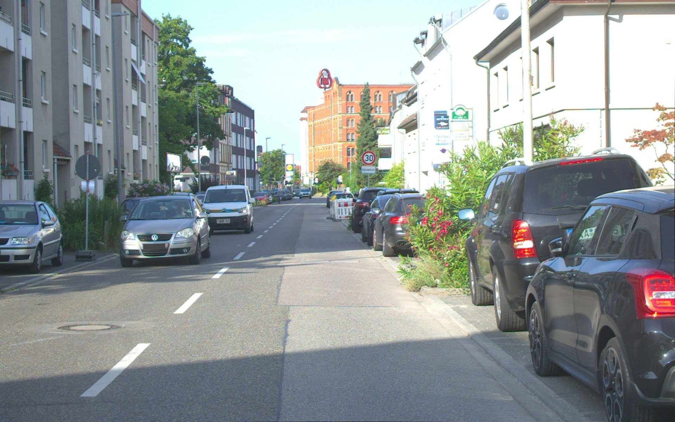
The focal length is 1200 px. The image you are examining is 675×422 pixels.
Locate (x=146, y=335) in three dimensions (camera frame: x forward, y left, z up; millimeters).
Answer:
(12567, 1974, -1333)

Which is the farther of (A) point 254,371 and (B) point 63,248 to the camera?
(B) point 63,248

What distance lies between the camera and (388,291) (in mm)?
17886

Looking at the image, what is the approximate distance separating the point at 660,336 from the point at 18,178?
126 ft

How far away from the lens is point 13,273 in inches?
895

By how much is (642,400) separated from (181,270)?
1649 centimetres

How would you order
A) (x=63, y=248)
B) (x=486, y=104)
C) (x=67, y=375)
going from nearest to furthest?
(x=67, y=375) → (x=63, y=248) → (x=486, y=104)

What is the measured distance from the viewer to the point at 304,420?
310 inches

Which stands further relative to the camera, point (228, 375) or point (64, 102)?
point (64, 102)

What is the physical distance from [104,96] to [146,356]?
50.3 metres

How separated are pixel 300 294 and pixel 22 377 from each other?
7.83 m

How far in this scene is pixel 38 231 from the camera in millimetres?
23131

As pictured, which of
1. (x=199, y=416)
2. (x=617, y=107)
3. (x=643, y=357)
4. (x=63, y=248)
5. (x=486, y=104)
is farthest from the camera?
(x=486, y=104)

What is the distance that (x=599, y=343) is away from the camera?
7800 mm

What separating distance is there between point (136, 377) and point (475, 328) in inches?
178

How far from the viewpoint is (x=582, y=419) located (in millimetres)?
7961

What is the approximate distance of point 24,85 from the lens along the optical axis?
1734 inches

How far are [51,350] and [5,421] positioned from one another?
3475 mm

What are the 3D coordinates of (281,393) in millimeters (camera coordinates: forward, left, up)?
(8981, 403, -1382)

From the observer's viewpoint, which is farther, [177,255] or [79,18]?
[79,18]

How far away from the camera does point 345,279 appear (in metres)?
20.0

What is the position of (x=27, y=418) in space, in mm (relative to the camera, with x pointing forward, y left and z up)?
(8037, 2052, -1402)

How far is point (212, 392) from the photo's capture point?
29.5 feet
